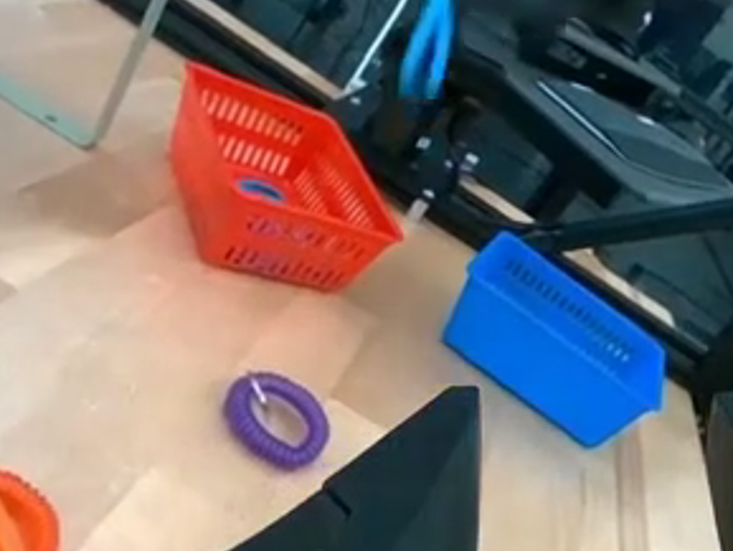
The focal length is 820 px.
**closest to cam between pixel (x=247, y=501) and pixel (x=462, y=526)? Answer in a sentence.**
The nearer one is pixel (x=462, y=526).

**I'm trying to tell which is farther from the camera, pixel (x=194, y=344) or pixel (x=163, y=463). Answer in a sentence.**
It would be pixel (x=194, y=344).

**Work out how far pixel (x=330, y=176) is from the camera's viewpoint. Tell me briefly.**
Roughly 600 mm.

